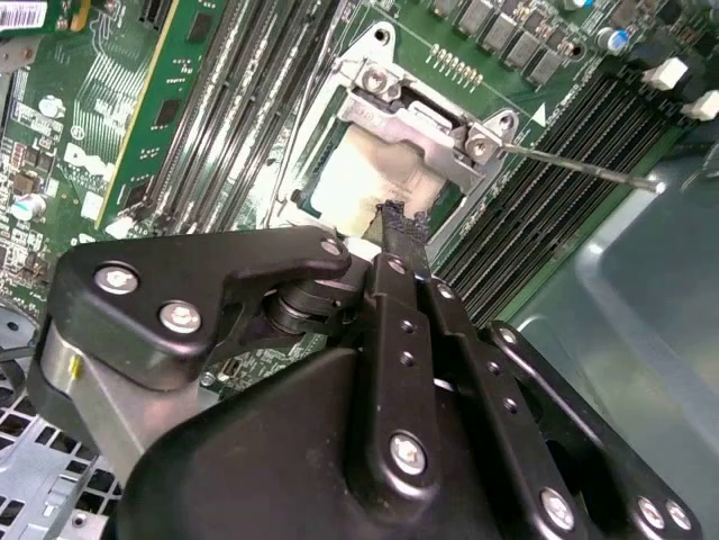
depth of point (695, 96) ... 14.8 cm
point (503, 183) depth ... 17.9 cm
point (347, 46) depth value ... 15.3 cm
